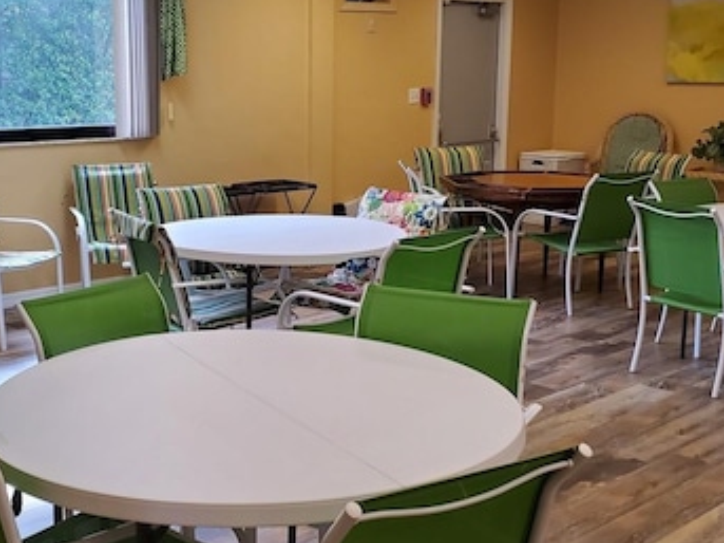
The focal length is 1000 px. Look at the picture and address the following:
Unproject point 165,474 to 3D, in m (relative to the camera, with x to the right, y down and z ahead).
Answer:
(-0.32, 0.33, 1.61)

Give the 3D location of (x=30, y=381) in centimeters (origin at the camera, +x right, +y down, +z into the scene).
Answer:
(-69, 23, 205)

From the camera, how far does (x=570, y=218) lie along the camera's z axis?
19.5 ft

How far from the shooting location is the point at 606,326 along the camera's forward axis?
5691mm

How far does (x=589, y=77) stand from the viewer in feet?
30.3

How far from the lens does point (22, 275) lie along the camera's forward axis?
18.8ft

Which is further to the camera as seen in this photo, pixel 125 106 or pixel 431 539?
pixel 125 106

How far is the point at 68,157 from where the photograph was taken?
587 centimetres

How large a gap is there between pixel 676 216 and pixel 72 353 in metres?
3.02

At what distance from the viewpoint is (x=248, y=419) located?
187 centimetres

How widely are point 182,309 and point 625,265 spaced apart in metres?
3.44

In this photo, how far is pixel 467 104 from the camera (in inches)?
337

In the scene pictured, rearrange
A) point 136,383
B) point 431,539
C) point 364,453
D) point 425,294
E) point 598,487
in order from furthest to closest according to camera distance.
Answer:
point 598,487
point 425,294
point 136,383
point 364,453
point 431,539

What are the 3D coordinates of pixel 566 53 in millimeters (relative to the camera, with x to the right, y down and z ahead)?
(1869, -1999, 9370)

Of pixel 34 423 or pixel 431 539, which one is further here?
pixel 34 423

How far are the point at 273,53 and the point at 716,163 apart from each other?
375 cm

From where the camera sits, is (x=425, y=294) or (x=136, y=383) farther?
(x=425, y=294)

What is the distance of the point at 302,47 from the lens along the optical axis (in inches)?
275

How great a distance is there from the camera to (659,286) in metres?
4.74

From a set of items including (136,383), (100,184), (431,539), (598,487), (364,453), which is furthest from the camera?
(100,184)

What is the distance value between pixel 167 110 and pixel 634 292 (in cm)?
316

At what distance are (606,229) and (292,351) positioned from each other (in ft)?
12.7

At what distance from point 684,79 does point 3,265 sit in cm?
604
